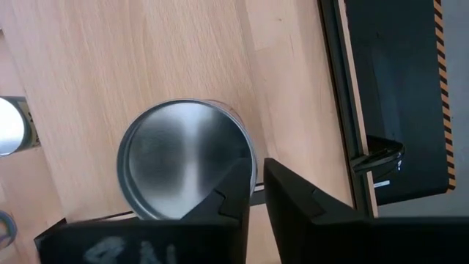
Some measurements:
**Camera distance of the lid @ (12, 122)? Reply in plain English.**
Seen from the camera, the lid @ (12, 122) lies at a depth of 25.2cm.

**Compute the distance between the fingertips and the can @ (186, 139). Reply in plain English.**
The gap from the gripper tips to the can @ (186, 139) is around 3.6cm.

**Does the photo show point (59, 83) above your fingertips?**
Yes.

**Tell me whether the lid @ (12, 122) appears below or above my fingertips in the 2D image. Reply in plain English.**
The lid @ (12, 122) appears above the fingertips in the 2D image.

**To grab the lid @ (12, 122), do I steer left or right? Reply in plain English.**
In the photo, the lid @ (12, 122) is found to the left of the gripper.

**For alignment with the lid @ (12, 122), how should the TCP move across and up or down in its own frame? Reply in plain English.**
The alignment correction needed for the lid @ (12, 122) in the tool frame is 25.1cm to the left and 2.3cm down.

